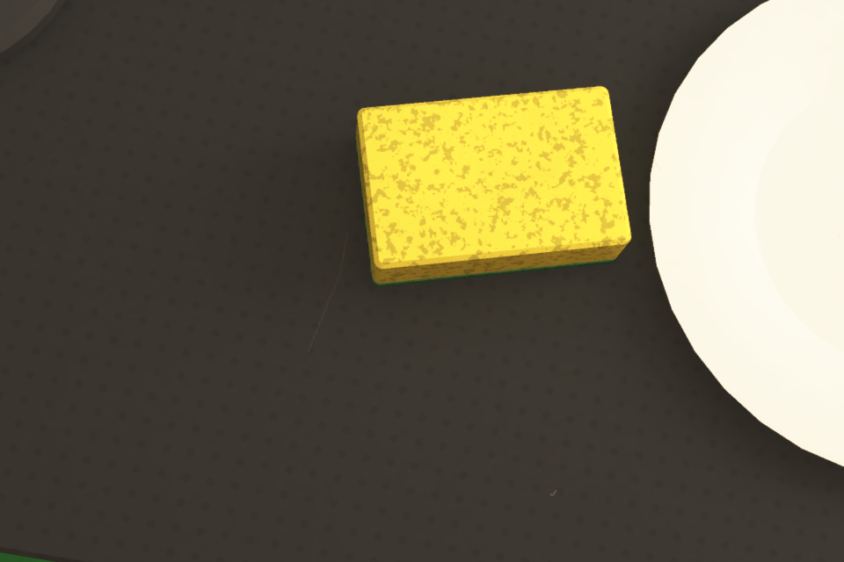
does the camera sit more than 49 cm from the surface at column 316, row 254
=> yep
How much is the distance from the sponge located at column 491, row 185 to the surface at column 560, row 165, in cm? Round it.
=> It comes to 3 cm.
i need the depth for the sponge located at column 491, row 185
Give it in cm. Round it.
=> It's 62 cm away.
